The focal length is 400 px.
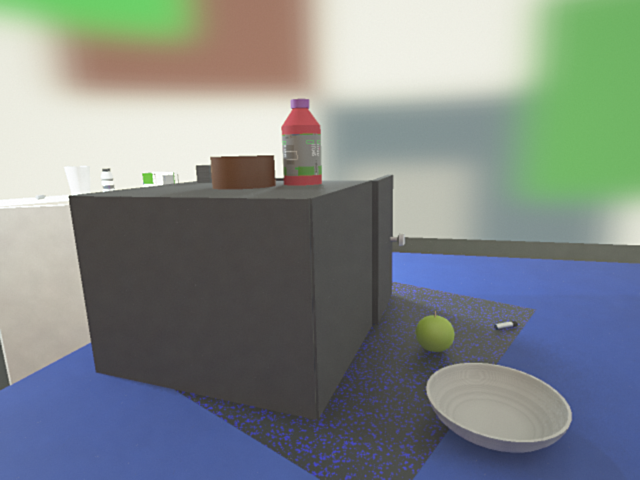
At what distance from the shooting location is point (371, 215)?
0.709m

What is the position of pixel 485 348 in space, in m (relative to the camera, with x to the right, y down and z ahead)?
(0.270, 0.177, 0.657)

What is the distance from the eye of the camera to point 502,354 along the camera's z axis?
63.7cm

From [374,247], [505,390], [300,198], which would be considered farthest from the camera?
[374,247]

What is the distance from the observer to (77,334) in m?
1.291

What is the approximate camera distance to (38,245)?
1.221 meters

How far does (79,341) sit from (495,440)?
51.61 inches

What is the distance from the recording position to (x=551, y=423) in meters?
0.451

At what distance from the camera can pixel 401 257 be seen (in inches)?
48.77

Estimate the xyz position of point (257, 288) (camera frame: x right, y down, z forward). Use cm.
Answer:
(-7.5, 5.8, 48.3)

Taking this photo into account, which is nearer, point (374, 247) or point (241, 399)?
point (241, 399)

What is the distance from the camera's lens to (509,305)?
0.835 m

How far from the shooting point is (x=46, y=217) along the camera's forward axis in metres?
1.208

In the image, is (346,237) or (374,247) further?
(374,247)

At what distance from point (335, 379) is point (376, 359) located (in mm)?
105

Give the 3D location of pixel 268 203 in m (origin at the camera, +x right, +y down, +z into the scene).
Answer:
(-0.058, -0.041, 0.454)

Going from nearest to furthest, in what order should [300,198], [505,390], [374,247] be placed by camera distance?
[300,198]
[505,390]
[374,247]

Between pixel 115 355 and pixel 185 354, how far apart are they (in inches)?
5.10

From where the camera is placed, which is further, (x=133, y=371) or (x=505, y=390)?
(x=133, y=371)

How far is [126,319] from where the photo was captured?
57.0cm

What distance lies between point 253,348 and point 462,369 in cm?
27.7

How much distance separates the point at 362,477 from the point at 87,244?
0.465 m

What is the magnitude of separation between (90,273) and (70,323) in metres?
0.872
